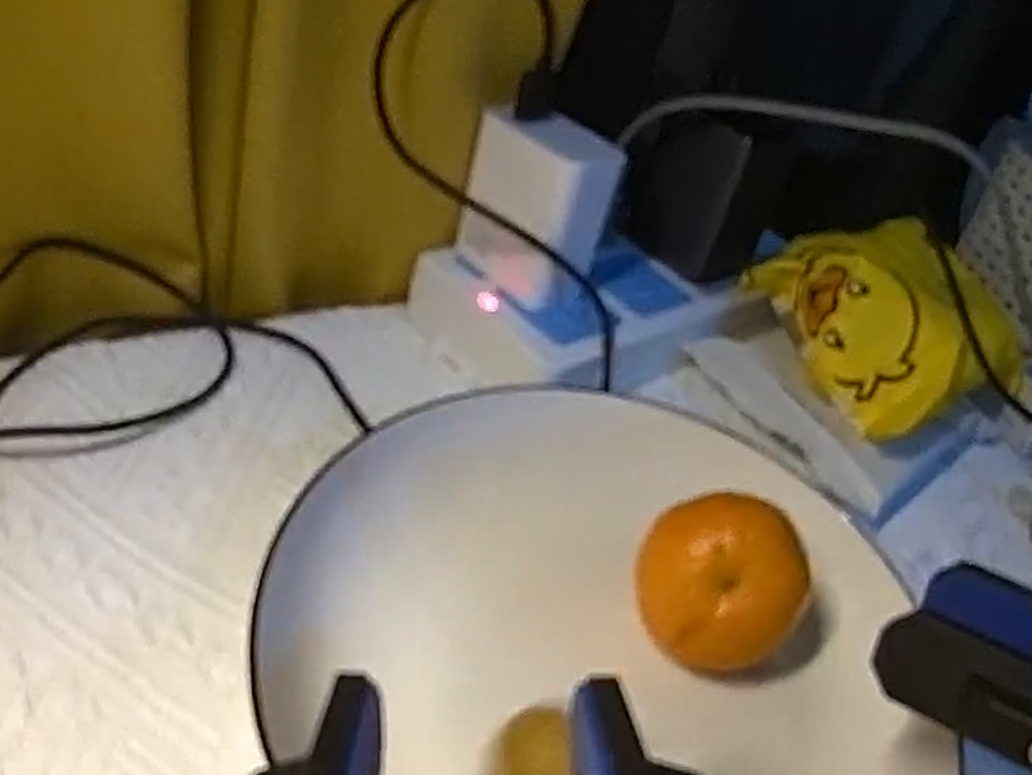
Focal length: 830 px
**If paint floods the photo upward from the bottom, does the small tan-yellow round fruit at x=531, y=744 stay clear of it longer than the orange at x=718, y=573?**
no

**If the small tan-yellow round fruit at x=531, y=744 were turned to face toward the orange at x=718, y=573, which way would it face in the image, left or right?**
right

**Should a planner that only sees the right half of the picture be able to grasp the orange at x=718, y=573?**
yes

